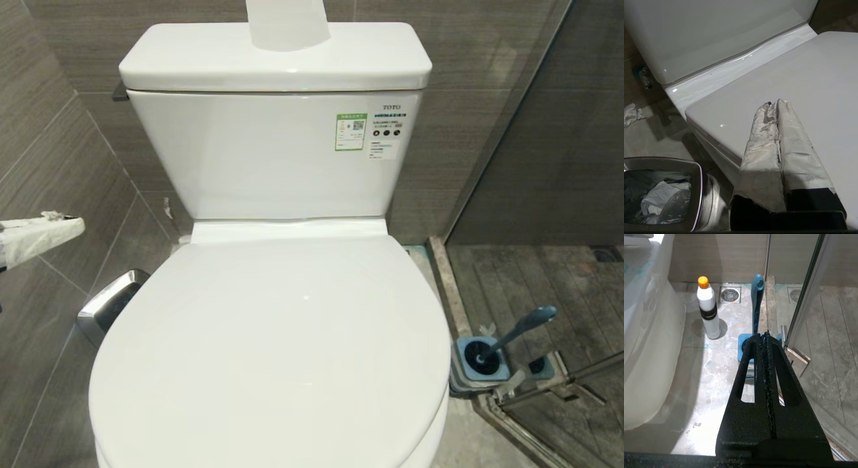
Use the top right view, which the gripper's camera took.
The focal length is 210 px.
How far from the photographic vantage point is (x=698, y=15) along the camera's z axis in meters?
0.34

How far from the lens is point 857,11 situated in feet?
3.65

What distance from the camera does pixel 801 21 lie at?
51.1cm

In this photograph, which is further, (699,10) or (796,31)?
(796,31)

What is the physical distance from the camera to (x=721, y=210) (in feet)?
2.44

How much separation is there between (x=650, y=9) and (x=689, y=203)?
1.326 feet

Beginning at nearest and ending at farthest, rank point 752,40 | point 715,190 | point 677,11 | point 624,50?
point 677,11, point 752,40, point 624,50, point 715,190

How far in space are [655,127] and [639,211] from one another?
368 mm

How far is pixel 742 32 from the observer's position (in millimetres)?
423

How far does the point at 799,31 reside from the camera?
0.51m

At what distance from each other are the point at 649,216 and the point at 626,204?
7.0cm

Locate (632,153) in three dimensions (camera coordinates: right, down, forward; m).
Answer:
(-0.423, 0.145, 0.844)

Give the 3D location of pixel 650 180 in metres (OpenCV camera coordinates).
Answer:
(-0.253, 0.179, 0.602)

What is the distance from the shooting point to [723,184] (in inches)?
30.83

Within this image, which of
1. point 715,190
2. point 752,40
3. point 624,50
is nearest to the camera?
point 752,40

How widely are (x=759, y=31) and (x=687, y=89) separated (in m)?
0.20

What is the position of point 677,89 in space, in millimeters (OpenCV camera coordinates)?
(-130, -57, 447)

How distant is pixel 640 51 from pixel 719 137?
0.21 m

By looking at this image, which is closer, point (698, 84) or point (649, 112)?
point (698, 84)

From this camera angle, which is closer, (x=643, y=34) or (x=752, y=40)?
(x=643, y=34)

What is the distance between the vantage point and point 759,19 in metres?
0.42

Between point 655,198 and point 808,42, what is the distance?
0.58 m

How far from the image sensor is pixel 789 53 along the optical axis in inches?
18.08
